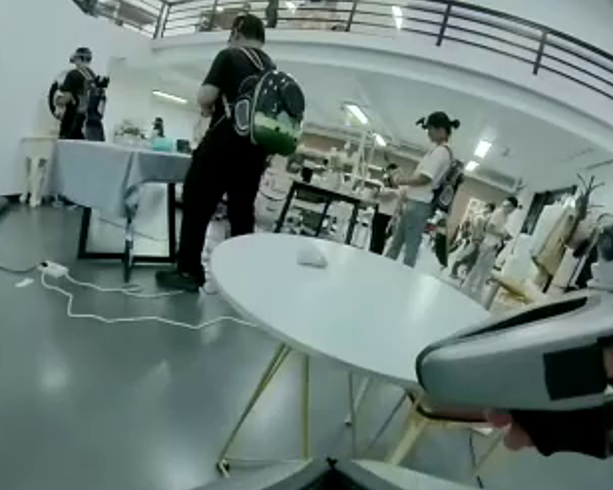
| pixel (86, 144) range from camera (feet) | 5.0 |
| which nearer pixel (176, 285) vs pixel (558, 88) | pixel (176, 285) |
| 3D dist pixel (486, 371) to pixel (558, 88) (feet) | 15.9 |
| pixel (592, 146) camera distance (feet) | 10.5 |
